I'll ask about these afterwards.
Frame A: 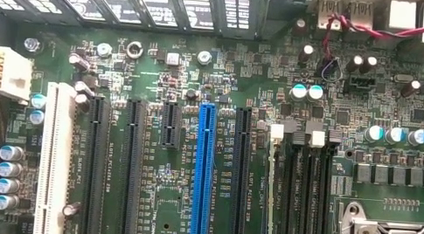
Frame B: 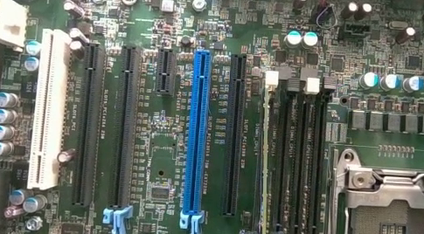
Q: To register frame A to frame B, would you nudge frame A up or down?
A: up
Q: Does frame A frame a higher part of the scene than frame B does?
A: yes
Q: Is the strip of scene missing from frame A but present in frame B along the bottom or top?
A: bottom
